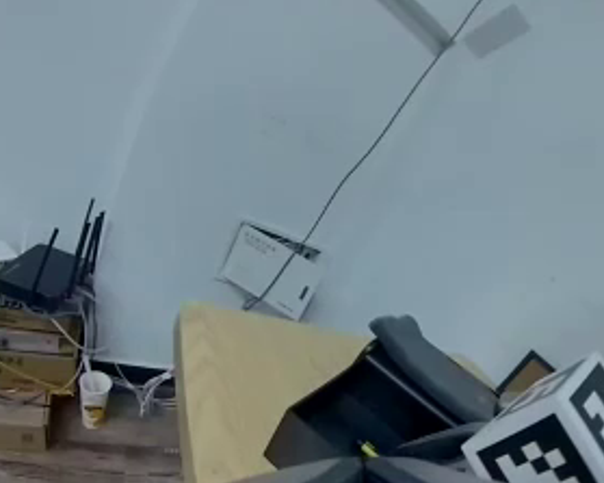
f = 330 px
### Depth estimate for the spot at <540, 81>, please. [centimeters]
68.9 centimeters

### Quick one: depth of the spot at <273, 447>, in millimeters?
220 millimeters

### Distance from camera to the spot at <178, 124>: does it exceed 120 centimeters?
Nope

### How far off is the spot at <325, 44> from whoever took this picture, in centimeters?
85.1 centimeters

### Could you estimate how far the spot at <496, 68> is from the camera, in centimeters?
82.6 centimeters

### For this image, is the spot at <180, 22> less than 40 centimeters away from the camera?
Nope

